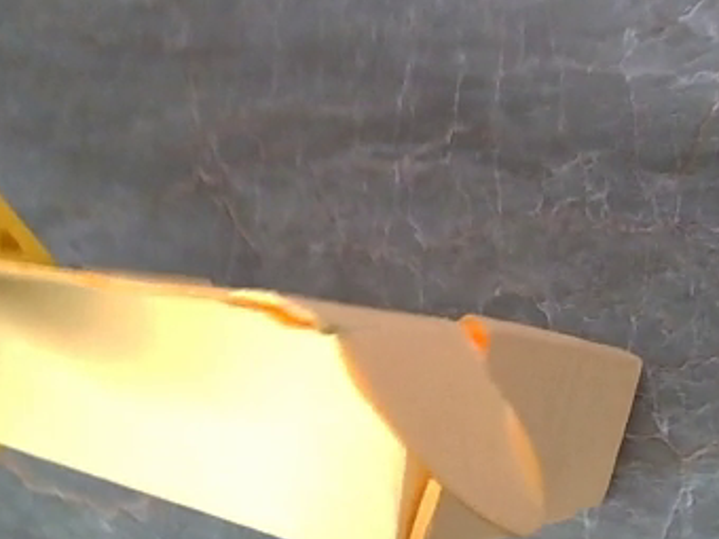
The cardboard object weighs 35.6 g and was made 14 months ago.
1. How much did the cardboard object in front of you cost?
I can't tell its price from the photo.
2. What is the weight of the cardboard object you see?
The cardboard object weighs 35.6 g.
3. closer to camera: the point at (451, 157) or the point at (159, 413)?
point at (159, 413)
4. Between the point at (153, 47) and the box seen at (187, 404), which is nearer the lens?
box seen at (187, 404)
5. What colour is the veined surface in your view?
Dark grey with lighter veins
6. What distance is the point at (390, 222) from the camera at (centimeters)? A rough figure will do.
28
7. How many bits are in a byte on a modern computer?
Eight
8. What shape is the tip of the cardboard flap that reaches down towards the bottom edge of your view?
Rounded
